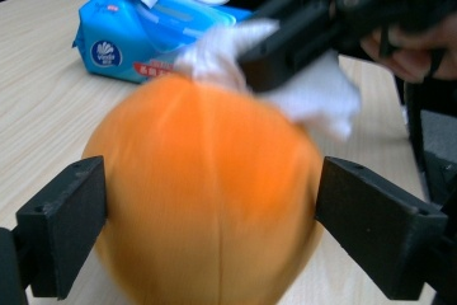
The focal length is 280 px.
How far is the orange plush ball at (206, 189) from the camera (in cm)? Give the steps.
Physical size ≈ 7.3 cm
Opposite edges: (107, 189), (316, 189)
Apparent size = 316 − 107 = 209 px
Depth = focal length × physical size ÷ apparent size = 280 × 7.3 ÷ 209 = 9.8 cm
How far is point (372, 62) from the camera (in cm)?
39.4
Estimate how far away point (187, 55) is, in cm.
11.7
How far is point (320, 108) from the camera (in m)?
0.12
